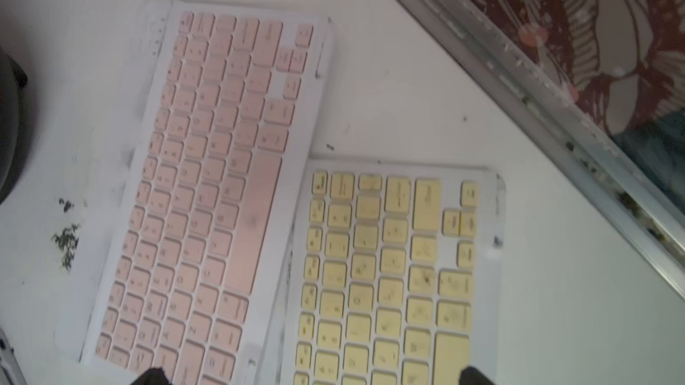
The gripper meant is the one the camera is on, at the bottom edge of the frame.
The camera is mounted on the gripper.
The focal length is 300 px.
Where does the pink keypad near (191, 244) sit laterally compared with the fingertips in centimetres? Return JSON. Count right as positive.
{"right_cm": -8.4}
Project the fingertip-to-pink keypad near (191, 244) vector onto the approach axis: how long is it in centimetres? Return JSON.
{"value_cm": 11.2}
